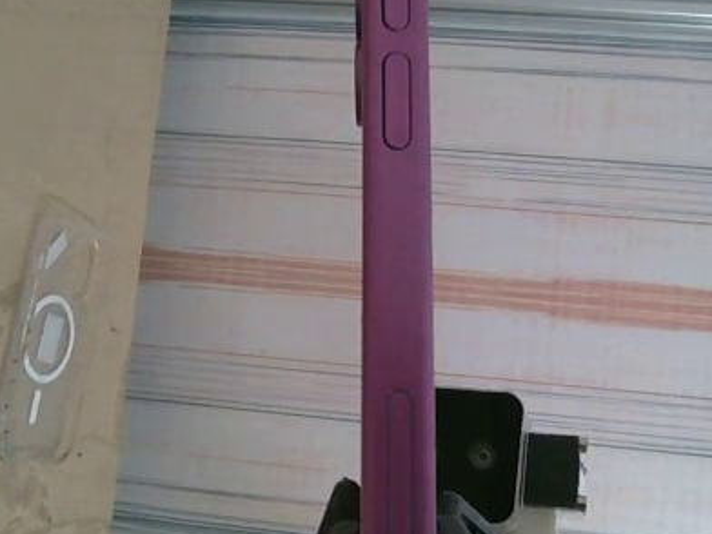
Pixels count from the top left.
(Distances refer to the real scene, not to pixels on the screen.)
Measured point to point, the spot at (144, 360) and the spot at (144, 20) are 28.1 centimetres apart.
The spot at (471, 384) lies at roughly 59.2 centimetres from the camera.
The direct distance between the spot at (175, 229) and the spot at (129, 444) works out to 19.3 centimetres.
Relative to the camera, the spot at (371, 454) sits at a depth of 7.7 centimetres.
